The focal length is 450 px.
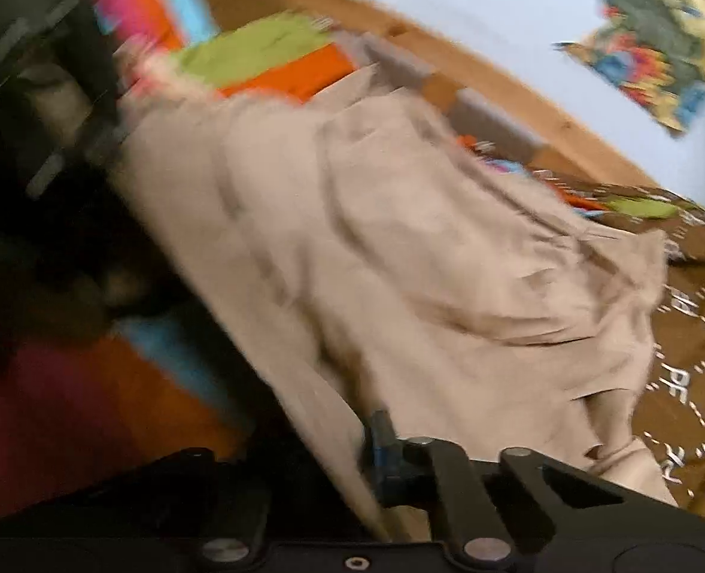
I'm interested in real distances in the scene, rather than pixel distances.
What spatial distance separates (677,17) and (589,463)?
2.262ft

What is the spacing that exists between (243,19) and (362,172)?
0.35 meters

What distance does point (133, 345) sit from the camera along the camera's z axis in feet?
0.61

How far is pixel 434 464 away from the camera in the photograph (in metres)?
0.09

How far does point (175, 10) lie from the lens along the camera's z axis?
46.4 cm

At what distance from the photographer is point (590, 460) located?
20.7 centimetres

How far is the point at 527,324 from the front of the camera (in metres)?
0.30

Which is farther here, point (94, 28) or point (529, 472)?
point (94, 28)

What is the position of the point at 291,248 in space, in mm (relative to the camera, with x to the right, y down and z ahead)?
(-38, -24, 280)

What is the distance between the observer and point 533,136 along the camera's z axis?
57.6 cm

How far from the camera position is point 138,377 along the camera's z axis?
0.572 ft

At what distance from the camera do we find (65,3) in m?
0.13

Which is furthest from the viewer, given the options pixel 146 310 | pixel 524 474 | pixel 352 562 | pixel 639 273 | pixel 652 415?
pixel 639 273

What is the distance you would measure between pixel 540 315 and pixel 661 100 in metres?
0.51

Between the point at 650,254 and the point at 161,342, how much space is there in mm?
419

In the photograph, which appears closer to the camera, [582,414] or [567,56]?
[582,414]

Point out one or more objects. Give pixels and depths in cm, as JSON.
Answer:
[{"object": "striped multicoloured bedspread", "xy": [52, 410], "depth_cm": 12.9}, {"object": "beige garment", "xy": [412, 235], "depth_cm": 32.2}]

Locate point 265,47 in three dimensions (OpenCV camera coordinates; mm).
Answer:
(-117, -321, 536)
